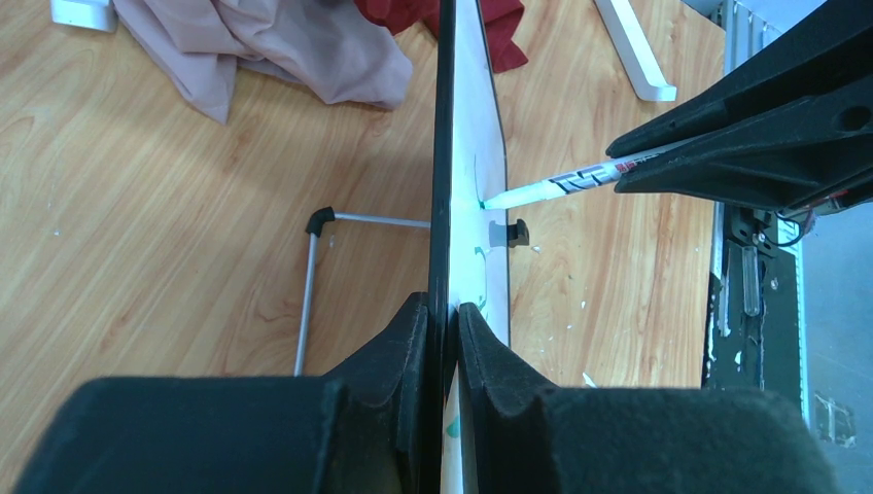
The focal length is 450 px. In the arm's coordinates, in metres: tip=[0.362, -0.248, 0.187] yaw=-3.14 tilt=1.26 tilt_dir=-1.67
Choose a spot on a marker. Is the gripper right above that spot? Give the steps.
Marker: at (595, 175)
Going straight down, the gripper lands at: (366, 365)
Error right in the image ≈ 0.071 m
Error up in the image ≈ 0.067 m
Image right, in the arm's axes = (cos(yaw), sin(yaw)) = (cos(-3.14), sin(-3.14)) = (-1.000, -0.002)
Image up, in the arm's axes = (-sin(yaw), cos(yaw)) = (0.002, -1.000)
Move = error right * image right + error up * image up = 0.071 * (-1.000, -0.002) + 0.067 * (0.002, -1.000) = (-0.071, -0.067) m
Target = tip + move = (0.362, -0.248) + (-0.071, -0.067) = (0.291, -0.315) m
Length of the move = sqrt((-0.071)^2 + (-0.067)^2) = 0.098 m
Lined up (within 0.02 m)? 0.098 >= 0.02, so no
